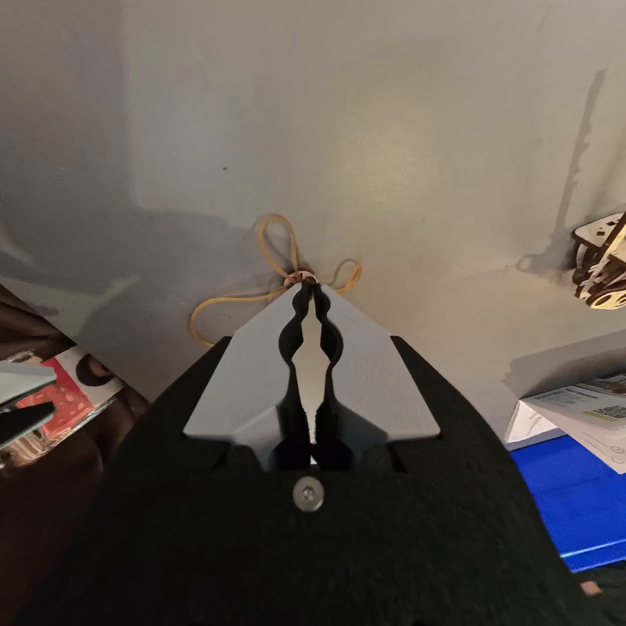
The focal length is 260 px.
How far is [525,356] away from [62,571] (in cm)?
29.8

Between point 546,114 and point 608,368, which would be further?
point 608,368

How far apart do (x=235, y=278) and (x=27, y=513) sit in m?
0.211

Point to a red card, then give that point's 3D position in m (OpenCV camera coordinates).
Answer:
(67, 389), at (-0.162, 0.051, 0.173)

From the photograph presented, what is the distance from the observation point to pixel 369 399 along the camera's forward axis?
7.2cm

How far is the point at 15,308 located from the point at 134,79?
13.5 centimetres

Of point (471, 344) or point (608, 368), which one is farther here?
point (608, 368)

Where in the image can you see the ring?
(298, 276)

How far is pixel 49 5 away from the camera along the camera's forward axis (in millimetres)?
84

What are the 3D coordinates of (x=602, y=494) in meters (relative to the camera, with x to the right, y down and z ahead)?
(0.318, 0.199, 0.289)

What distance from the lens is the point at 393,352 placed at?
0.288ft

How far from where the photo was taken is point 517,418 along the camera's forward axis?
0.291 meters

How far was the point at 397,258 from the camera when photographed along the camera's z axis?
0.514ft

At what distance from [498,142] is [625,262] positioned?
95mm

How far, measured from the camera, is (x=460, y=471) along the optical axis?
0.057 m

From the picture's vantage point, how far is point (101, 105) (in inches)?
3.91

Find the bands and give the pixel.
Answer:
(271, 237)

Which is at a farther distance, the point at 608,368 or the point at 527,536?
the point at 608,368

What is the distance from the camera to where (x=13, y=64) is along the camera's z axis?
0.295 feet

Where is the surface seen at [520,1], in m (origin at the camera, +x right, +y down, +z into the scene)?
(0.078, -0.118, 0.099)
